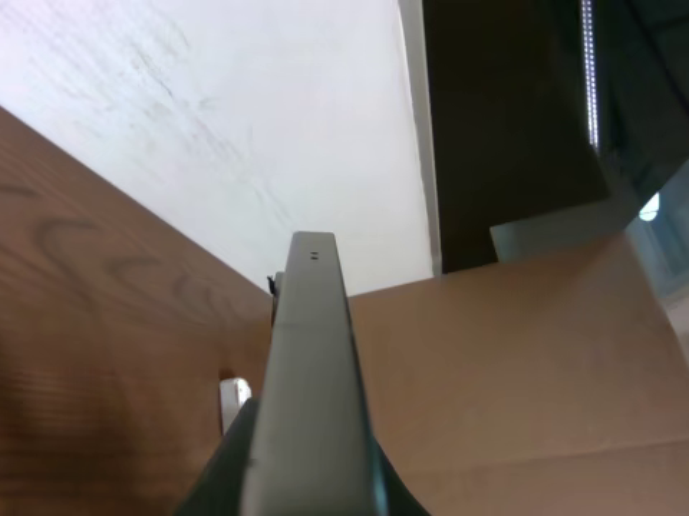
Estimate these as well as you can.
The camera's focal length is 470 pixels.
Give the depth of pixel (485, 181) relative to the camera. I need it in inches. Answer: About 31.3 inches
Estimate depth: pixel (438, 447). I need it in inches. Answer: About 38.5 inches
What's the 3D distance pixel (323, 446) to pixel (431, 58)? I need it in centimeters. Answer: About 51.3 centimeters
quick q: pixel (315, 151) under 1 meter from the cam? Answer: Yes
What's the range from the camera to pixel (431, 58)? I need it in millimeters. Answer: About 510 millimeters
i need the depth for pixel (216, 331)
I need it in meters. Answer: About 0.718 meters
